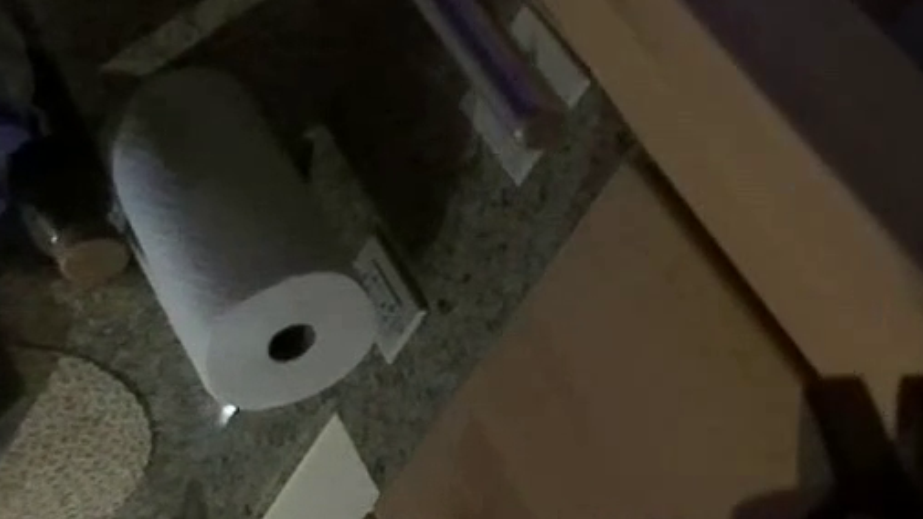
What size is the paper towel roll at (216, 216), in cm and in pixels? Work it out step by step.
Actual span ≈ 30.4 cm
Opposite edges: (144, 87), (315, 393)
Apparent span = √((315 − 144)² + (393 − 87)²) = 351 px
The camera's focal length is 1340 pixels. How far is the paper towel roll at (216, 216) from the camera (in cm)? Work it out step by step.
Depth = focal length × actual span ÷ apparent span = 1340 × 30.4 ÷ 351 = 116.1 cm
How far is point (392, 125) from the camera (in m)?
1.235
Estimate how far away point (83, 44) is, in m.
1.103
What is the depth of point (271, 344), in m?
1.091
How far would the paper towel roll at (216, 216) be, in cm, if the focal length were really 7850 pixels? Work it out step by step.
Depth = focal length × actual span ÷ apparent span = 7850 × 30.4 ÷ 351 = 679.9 cm
